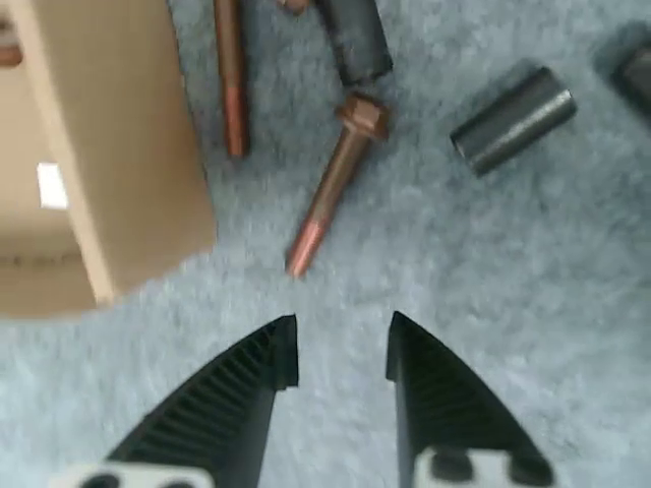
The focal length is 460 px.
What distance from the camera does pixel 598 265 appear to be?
0.159 metres

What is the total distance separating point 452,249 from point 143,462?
128 millimetres

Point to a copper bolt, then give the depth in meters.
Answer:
(332,187), 0.168 meters

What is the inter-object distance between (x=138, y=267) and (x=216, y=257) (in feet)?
0.179

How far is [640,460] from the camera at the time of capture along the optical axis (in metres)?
0.174

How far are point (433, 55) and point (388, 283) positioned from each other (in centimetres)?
8.5

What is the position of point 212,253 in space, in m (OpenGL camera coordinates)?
(-0.050, -0.004, -0.205)

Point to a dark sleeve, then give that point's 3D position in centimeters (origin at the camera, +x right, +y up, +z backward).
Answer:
(356, 40), at (1.0, 6.4, -14.5)

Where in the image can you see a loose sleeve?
(515,117)

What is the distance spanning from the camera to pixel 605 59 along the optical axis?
0.141 meters

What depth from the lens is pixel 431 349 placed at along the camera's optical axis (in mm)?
111

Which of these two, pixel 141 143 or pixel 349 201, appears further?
pixel 349 201

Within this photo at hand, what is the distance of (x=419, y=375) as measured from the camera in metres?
0.101

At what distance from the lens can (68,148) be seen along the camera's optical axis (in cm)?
13.0

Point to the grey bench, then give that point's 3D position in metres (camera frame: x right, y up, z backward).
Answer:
(487, 306), at (0.062, -0.024, -0.175)

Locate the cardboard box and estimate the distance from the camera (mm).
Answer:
(113,153), 145 mm

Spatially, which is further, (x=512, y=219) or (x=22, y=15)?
(x=512, y=219)

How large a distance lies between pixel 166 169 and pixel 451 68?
10.6 cm

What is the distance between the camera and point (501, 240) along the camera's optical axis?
0.166 metres

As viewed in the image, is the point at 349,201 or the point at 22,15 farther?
the point at 349,201

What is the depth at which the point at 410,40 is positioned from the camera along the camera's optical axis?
0.510 feet

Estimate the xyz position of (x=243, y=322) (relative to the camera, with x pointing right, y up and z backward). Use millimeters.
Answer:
(-37, -36, -212)
